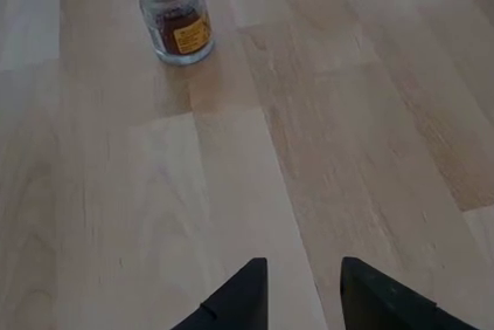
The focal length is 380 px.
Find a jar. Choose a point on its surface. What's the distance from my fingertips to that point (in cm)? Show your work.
Where the fingertips would meet: at (304, 272), depth ≈ 10.9 cm
Jar: at (175, 13), depth ≈ 22.7 cm
Ahead = object depth − fingertip depth = 22.7 − 10.9 = 11.8 cm
Right of the fingertips ≈ -6.6 cm
Down from the fingertips ≈ -13.6 cm
Total distance = √(ahead² + right² + down²) = √(11.8² + (-6.6)² + (-13.6)²) = 19.2 cm
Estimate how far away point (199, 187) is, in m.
0.215
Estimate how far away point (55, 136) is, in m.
0.237
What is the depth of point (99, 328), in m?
0.183
